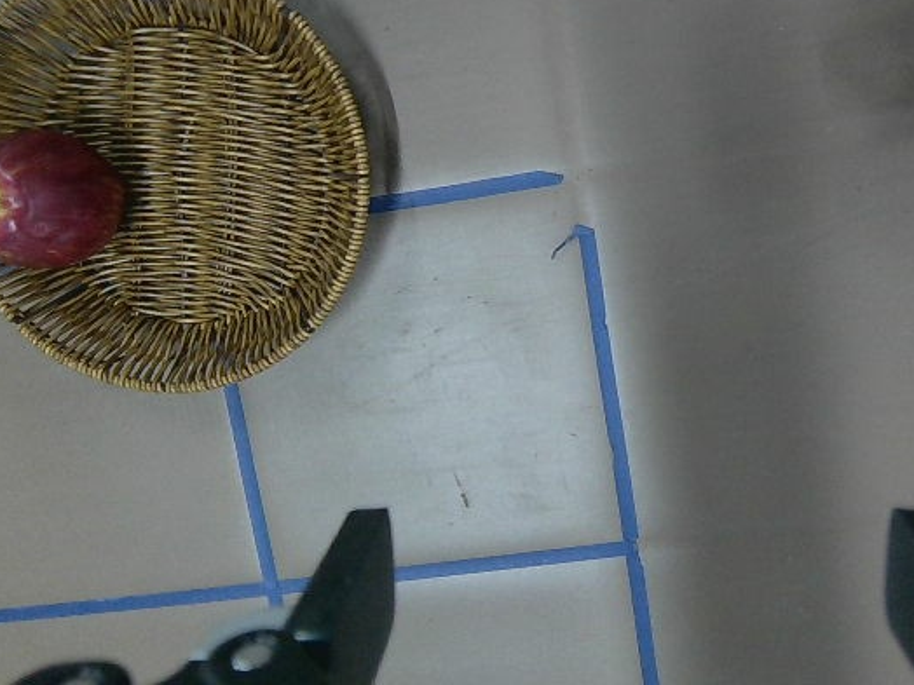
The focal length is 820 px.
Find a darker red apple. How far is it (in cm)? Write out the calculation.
Pixel: (56, 192)
Opposite edges: (59, 133), (59, 265)
Span in pixels = 265 - 133 = 132 px
Real span ≈ 7.2 cm
Depth = focal length · real span / span in pixels = 820 · 7.2 / 132 = 44.7 cm
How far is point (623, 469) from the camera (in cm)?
50.6
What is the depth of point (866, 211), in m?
0.473
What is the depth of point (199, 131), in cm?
47.5
